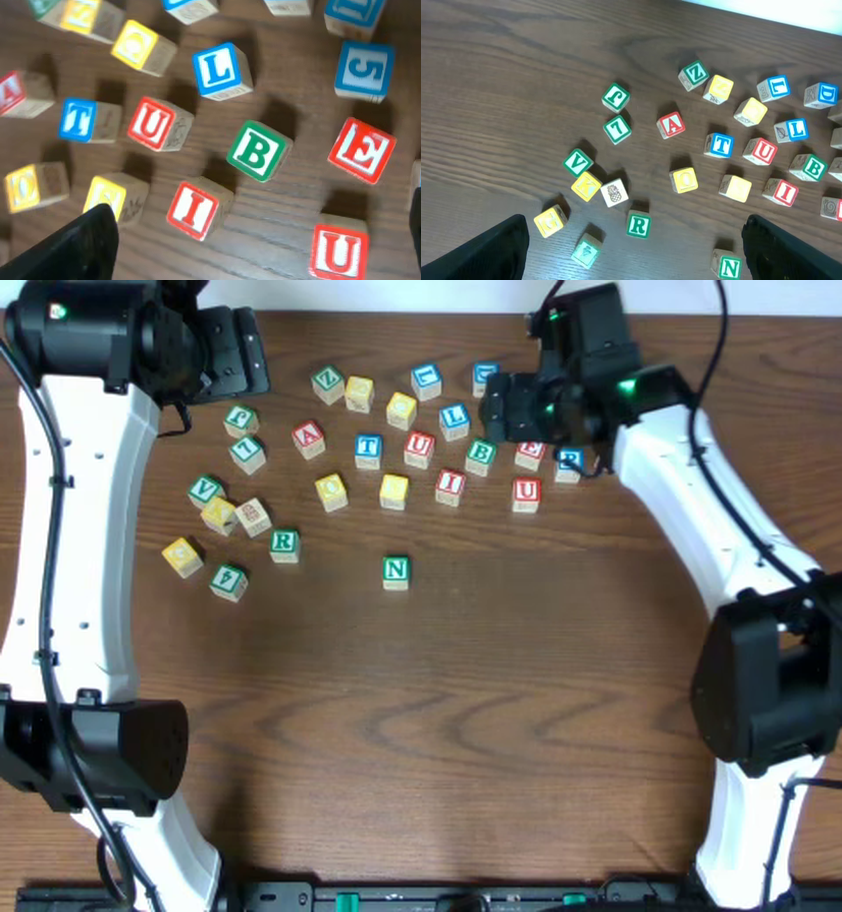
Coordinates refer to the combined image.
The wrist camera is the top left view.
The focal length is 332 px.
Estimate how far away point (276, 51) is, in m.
0.242
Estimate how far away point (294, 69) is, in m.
0.237
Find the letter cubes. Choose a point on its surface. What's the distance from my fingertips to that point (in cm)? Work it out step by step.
Where the fingertips would meet: at (252, 226), depth ≈ 9.5 cm
Letter cubes: at (361, 149), depth ≈ 19.0 cm
Ahead = object depth - fingertip depth = 19.0 - 9.5 = 9.5 cm
Right of the fingertips ≈ 6.2 cm
Down from the fingertips ≈ -0.9 cm
Total distance = √(ahead² + right² + down²) = √(9.5² + 6.2² + (-0.9)²) = 11.4 cm
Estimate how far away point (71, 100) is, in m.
0.251
